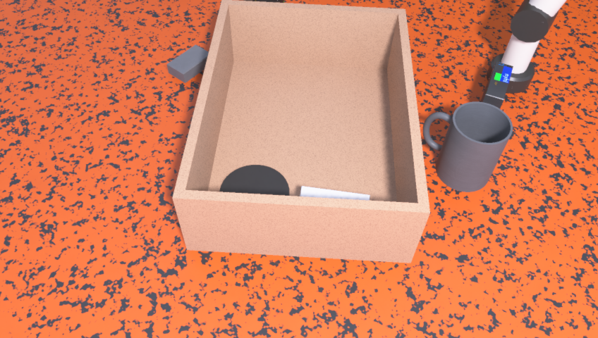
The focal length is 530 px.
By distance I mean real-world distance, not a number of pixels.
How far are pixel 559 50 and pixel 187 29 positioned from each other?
70.2 cm

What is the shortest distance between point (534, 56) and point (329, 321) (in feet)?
2.139

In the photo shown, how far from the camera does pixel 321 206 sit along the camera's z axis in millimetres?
617

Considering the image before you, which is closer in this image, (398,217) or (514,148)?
(398,217)

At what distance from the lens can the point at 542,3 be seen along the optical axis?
79.5 centimetres

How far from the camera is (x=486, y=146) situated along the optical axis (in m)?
0.705

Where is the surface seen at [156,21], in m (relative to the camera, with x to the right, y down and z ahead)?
(-0.274, -0.285, 1.025)

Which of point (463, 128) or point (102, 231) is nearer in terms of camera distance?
point (102, 231)

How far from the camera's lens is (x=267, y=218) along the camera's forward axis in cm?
64.2

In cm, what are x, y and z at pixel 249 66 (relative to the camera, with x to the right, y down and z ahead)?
(-8.8, -18.2, 94.4)

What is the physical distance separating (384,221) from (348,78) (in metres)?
0.370

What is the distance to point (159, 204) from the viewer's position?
2.487ft

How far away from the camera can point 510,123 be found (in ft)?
2.383

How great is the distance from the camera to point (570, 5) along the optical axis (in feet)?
3.576

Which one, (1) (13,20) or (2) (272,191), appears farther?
(1) (13,20)

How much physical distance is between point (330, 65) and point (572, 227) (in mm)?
469

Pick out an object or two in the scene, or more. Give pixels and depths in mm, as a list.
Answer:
- mug (465, 153): 727 mm
- block (188, 63): 915 mm

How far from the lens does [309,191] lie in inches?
28.66
